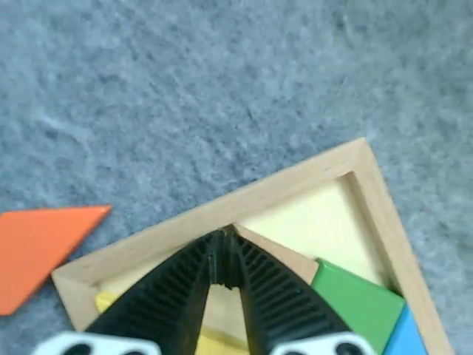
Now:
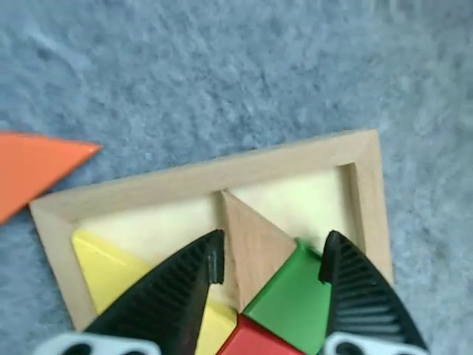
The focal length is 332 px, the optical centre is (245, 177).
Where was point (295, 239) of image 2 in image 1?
[315, 260]
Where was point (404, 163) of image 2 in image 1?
[401, 164]
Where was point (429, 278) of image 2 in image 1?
[462, 274]
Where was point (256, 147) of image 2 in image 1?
[257, 178]
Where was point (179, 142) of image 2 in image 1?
[185, 188]
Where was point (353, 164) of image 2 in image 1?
[352, 173]
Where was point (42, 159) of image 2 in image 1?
[59, 228]
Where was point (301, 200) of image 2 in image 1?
[312, 220]
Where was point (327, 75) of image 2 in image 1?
[306, 100]
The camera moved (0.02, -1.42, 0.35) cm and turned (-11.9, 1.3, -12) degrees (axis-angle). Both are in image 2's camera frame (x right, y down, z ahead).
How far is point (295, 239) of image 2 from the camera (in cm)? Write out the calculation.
In image 1: (315, 260)
Lens distortion: small
With the camera's turn undone = (315, 260) rotated by (11.9, -1.3, 12) degrees = (294, 201)
Parallax in y = 201 - 239 = -38 px
Pixels from centre = 201 - 177 = 24 px
Depth = (focal length · move down - pixels from centre · move ahead) / parallax = (332 · (-1.42) - 24 · 0.35) / (-38) = (-471.44 - 8.4) / (-38) = -479.84 / (-38) = 12.6 cm
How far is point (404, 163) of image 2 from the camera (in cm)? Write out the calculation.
In image 1: (401, 164)
Lens distortion: small
With the camera's turn undone = (401, 164) rotated by (11.9, -1.3, 12) degrees = (401, 127)
Parallax in y = 127 - 163 = -36 px
Pixels from centre = 127 - 177 = -50 px
Depth = (focal length · move down - pixels from centre · move ahead) / parallax = (332 · (-1.42) - (-50) · 0.35) / (-36) = (-471.44 - (-17.5)) / (-36) = -453.94 / (-36) = 12.6 cm
